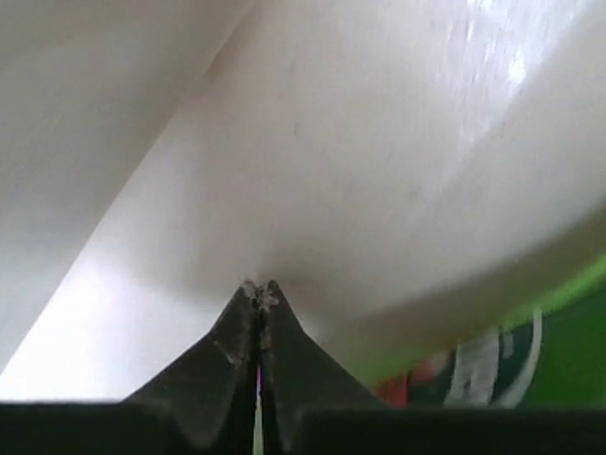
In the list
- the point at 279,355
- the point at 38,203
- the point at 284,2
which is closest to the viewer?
the point at 279,355

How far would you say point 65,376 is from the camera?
0.567 ft

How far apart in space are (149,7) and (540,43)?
78 millimetres

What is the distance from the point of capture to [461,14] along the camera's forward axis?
0.418 feet

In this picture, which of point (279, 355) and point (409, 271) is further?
point (409, 271)

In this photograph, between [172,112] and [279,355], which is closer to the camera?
[279,355]

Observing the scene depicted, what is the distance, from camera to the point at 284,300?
0.431 feet

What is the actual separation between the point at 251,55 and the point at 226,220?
1.53 inches

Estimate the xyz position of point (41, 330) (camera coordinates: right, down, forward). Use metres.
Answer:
(-0.068, 0.027, 0.166)

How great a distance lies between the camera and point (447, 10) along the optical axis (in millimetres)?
127

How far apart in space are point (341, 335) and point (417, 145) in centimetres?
5.3

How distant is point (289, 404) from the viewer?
7.9 cm

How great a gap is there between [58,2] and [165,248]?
0.195ft

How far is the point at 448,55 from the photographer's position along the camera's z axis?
5.17 inches

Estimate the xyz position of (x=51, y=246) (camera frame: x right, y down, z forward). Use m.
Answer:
(-0.061, 0.005, 0.153)

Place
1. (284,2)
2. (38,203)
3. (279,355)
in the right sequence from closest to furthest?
(279,355), (284,2), (38,203)

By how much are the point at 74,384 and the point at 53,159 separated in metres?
0.067

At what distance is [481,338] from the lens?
156 millimetres

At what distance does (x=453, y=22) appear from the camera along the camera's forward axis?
0.128 meters

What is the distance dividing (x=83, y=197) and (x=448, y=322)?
0.307 ft

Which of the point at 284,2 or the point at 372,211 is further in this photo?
the point at 372,211

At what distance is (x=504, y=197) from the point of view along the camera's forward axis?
147 millimetres

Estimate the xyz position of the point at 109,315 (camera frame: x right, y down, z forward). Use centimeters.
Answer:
(-4.9, 2.2, 16.3)
